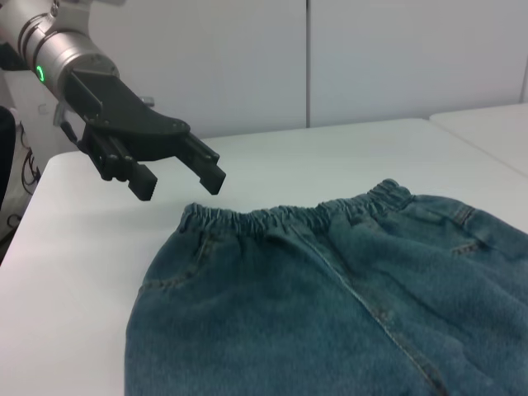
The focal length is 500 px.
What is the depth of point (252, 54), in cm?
76.9
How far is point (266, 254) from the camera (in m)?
0.458
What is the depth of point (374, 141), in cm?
75.8
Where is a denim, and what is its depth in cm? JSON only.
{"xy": [388, 290], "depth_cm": 40.4}
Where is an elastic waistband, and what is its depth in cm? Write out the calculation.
Pixel: (388, 195)
Edge pixels: (179, 227), (412, 197)
Span in the image = √((412 - 179)² + (227 - 197)²) = 235 px
Actual span ≈ 24.2 cm
Depth = focal length · actual span / span in the image = 500 · 24.2 / 235 = 51.5 cm
